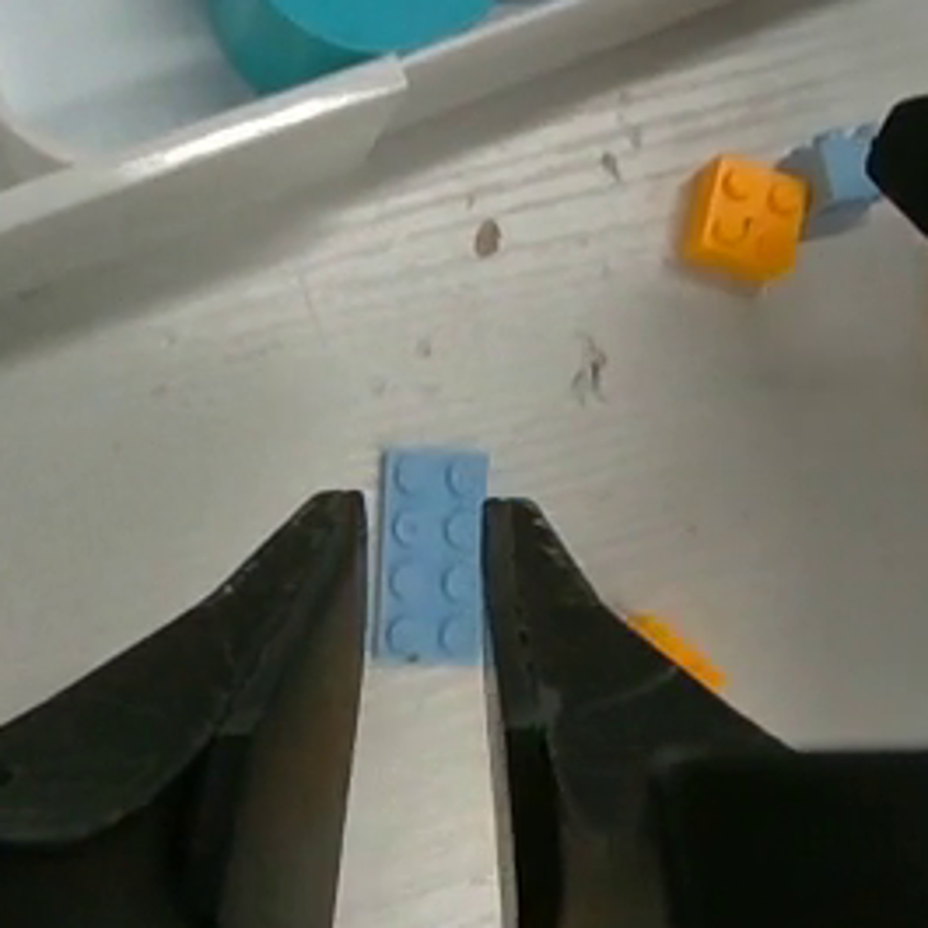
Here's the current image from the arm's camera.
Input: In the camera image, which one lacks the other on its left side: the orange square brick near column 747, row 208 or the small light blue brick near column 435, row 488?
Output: the small light blue brick
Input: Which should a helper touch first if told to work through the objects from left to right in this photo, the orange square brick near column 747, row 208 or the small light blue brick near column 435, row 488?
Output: the small light blue brick
